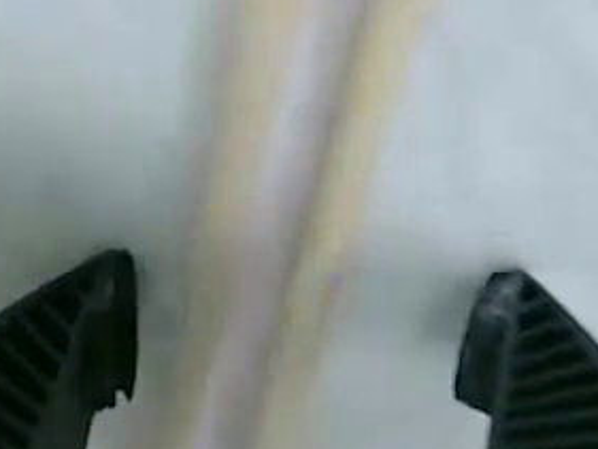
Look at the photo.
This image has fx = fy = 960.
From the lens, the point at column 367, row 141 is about 11.5 centimetres away.
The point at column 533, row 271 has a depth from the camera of 12.4 centimetres.
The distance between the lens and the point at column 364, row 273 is 12.4 centimetres.
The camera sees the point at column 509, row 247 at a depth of 12.3 centimetres.
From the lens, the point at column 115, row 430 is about 13.5 centimetres away.
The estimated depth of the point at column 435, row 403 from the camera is 13.4 centimetres.
